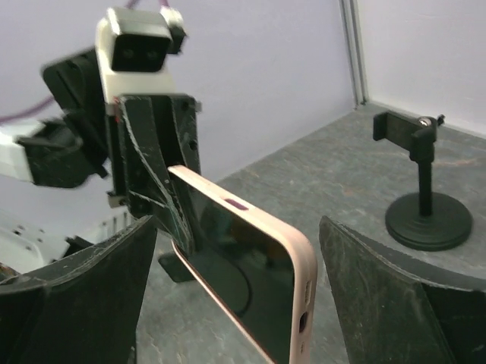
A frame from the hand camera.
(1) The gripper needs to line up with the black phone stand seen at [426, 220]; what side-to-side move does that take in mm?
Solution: My estimate is 271 mm right.
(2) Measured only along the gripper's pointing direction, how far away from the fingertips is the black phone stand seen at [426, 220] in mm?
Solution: Still 153 mm.
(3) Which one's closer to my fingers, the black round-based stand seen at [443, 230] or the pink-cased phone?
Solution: Pretty sure it's the pink-cased phone.
